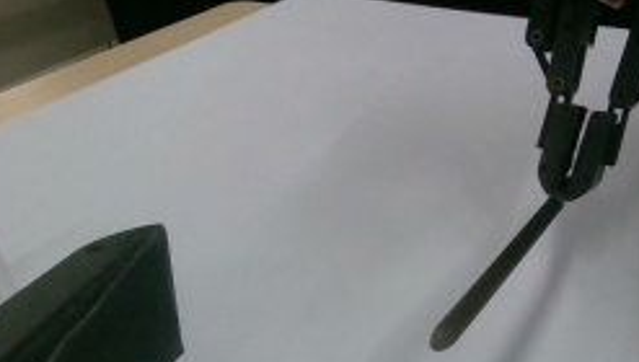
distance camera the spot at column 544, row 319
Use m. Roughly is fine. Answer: 0.22 m.
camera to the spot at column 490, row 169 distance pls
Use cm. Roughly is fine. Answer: 32 cm.
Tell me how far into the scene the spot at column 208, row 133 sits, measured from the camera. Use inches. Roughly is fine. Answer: 15 in.
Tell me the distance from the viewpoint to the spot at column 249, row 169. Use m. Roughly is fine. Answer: 0.34 m.
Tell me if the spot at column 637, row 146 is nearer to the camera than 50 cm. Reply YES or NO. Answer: YES.
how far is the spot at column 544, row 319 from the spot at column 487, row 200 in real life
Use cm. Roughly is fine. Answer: 9 cm.
